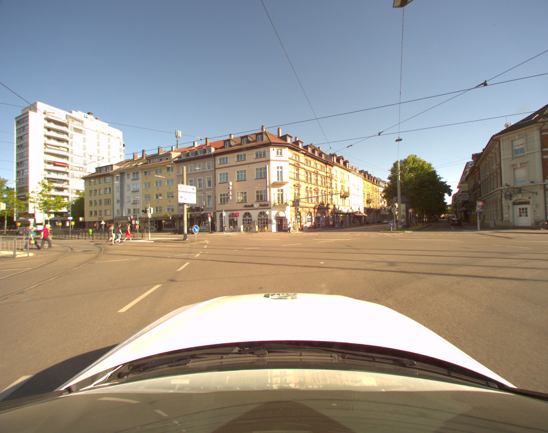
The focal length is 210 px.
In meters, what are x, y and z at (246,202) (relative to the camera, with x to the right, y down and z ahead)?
(-5.41, -2.24, 35.66)

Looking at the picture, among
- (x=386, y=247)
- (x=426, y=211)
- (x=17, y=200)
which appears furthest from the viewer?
(x=426, y=211)

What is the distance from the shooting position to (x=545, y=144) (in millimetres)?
21680

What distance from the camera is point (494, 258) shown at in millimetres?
6781

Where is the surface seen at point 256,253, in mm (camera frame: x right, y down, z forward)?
(-986, 1753, 9599)

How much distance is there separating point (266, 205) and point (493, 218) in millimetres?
34613

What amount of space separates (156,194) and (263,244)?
133ft

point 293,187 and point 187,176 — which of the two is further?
point 187,176

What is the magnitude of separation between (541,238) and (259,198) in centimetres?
2972

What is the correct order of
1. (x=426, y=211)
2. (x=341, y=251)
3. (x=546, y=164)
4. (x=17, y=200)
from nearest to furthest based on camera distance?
1. (x=341, y=251)
2. (x=546, y=164)
3. (x=17, y=200)
4. (x=426, y=211)

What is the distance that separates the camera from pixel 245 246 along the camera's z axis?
12460 millimetres

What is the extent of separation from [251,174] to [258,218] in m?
7.56

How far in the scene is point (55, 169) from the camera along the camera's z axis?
6782 centimetres

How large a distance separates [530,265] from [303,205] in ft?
105

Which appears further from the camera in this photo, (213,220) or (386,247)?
(213,220)

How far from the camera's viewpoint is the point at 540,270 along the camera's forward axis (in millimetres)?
5304

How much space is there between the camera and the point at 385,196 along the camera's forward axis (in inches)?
1522

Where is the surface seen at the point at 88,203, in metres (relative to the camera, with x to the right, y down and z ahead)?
(-50.12, -3.02, 54.35)

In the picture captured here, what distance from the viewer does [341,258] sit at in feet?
24.9

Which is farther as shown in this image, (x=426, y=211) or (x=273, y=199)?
(x=426, y=211)

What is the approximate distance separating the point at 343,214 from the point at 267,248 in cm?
4418

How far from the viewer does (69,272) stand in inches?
267

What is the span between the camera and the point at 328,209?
4603cm
